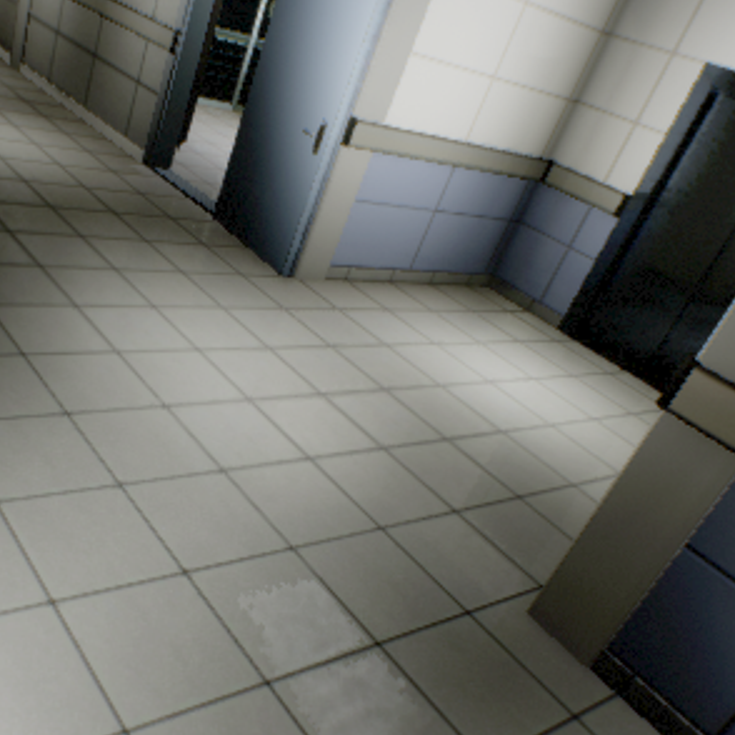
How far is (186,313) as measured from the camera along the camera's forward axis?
461 centimetres

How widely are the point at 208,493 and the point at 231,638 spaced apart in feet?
2.53

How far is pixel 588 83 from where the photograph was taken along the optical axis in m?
6.97

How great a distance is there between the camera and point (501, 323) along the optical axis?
6724 millimetres

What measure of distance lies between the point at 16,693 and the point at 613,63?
6426 millimetres

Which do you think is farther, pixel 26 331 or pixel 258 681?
pixel 26 331

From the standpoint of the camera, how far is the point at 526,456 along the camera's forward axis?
461cm

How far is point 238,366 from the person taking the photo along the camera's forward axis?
425 cm

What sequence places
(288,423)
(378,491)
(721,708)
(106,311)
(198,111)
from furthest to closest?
(198,111)
(106,311)
(288,423)
(378,491)
(721,708)

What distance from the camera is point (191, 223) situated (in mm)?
6169

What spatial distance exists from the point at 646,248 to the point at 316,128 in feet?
9.36

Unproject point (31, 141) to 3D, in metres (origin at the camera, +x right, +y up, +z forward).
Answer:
(-2.91, 1.94, 6.62)

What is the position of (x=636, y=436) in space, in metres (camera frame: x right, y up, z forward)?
(1.65, -0.47, 5.54)

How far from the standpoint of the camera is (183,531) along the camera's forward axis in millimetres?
2847

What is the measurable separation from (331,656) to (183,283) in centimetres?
303

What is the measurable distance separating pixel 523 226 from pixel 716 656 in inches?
197

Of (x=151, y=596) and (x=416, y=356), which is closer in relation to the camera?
(x=151, y=596)

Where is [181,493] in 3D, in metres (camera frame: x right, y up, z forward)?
(-0.74, -0.50, 3.04)

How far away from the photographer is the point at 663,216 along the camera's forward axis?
22.0ft

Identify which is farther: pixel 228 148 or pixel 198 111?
pixel 198 111

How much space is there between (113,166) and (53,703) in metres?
5.71

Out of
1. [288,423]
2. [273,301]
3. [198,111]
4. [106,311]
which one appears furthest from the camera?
[198,111]

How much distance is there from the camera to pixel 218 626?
2.50 metres
